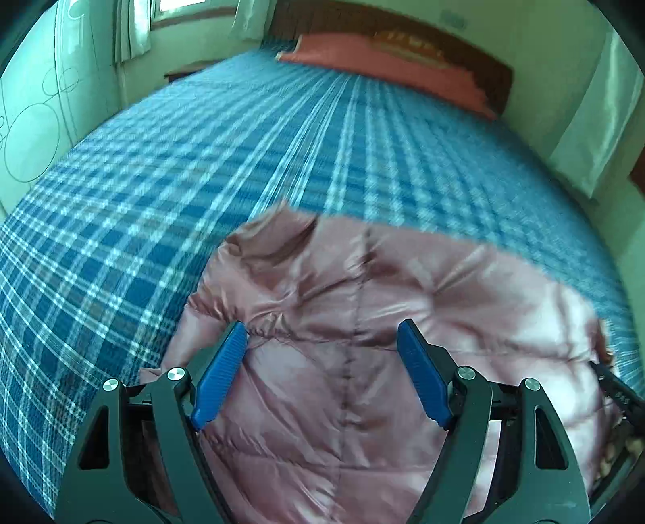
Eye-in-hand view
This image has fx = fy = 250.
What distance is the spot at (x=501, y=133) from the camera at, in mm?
About 708 mm from the camera.

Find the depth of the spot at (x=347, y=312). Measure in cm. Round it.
Approximately 14 cm.

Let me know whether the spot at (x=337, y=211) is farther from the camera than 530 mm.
No.

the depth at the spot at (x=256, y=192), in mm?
About 225 mm.

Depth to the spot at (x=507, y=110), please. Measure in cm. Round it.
Estimated at 107 cm.

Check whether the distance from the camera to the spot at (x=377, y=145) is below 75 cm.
Yes.

